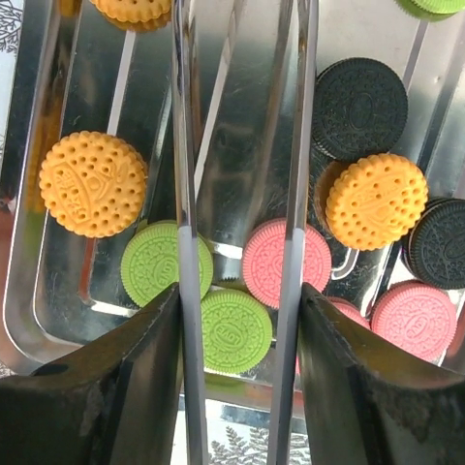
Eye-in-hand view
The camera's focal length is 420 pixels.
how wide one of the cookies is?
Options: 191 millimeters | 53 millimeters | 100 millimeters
53 millimeters
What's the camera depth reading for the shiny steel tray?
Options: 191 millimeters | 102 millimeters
191 millimeters
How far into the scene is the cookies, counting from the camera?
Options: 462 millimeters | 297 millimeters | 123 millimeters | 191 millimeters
191 millimeters
